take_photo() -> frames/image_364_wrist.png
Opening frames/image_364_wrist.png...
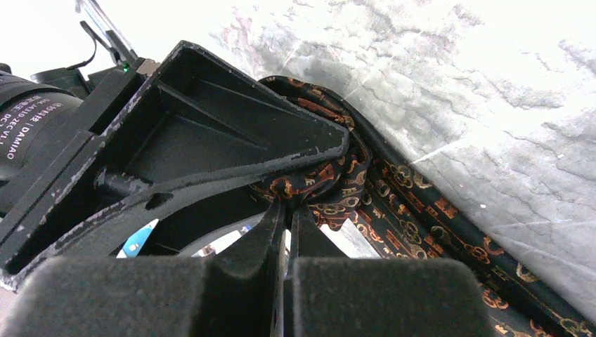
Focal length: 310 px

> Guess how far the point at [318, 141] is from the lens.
12.8 cm
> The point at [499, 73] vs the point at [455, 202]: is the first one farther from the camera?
no
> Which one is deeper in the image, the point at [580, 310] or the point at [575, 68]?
the point at [580, 310]
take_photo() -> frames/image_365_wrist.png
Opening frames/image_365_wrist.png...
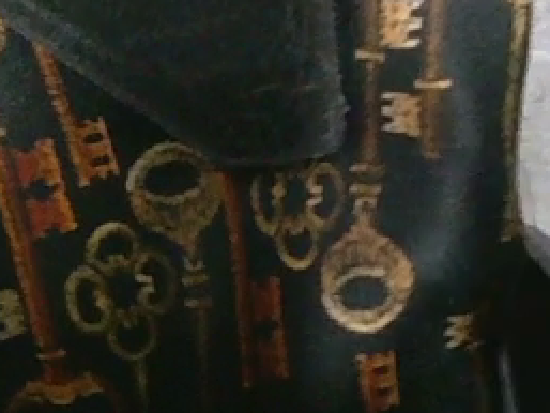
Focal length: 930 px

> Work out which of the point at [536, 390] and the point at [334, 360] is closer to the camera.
the point at [334, 360]
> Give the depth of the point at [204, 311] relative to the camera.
9.2 cm
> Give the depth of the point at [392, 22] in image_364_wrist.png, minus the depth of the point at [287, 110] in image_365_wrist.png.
2.0 cm
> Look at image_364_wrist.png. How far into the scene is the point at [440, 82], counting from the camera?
10.2 cm
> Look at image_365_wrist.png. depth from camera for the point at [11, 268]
9.0 cm
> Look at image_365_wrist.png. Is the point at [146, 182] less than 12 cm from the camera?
yes
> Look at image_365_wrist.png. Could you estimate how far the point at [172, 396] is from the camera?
9.5 cm
